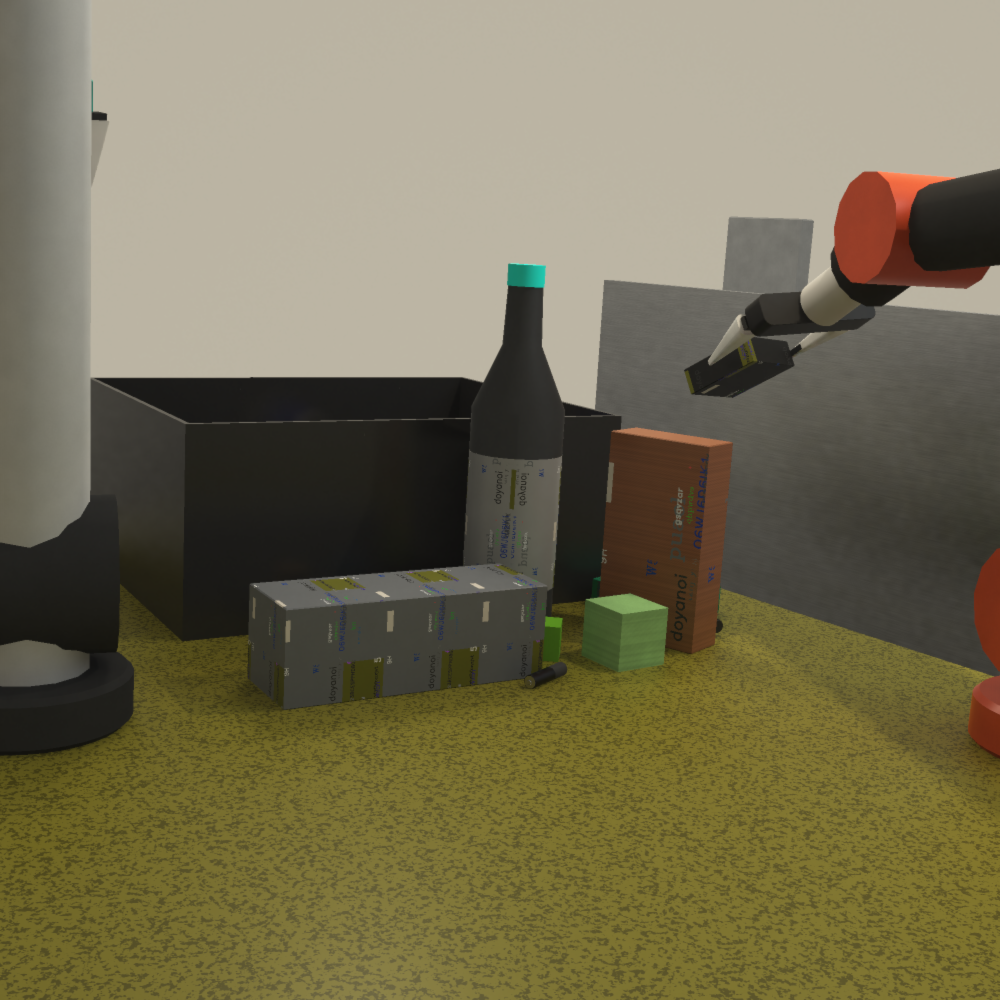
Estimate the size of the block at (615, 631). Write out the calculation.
Real span ~ 6.4 cm
Edges: (583, 630), (665, 635)
Span in pixels = sqrt((665 - 583)**2 + (635 - 630)**2) = 82 px
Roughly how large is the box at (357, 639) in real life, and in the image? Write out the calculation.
Real span ~ 21.6 cm
Edges: (248, 648), (544, 624)
Span in pixels = sqrt((544 - 248)**2 + (648 - 624)**2) = 297 px
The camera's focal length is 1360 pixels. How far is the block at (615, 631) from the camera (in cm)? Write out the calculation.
Distance from the camera = focal length * real span / span in pixels = 1360 * 6.4 / 82 = 106.1 cm
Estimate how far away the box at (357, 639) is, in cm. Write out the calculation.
Distance from the camera = focal length * real span / span in pixels = 1360 * 21.6 / 297 = 98.9 cm
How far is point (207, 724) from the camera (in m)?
0.886
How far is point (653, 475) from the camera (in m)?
1.101
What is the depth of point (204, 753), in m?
0.838
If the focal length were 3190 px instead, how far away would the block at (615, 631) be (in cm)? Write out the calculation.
Distance from the camera = focal length * real span / span in pixels = 3190 * 6.4 / 82 = 249.0 cm
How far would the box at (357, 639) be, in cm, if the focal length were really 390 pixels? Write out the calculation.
Distance from the camera = focal length * real span / span in pixels = 390 * 21.6 / 297 = 28.4 cm
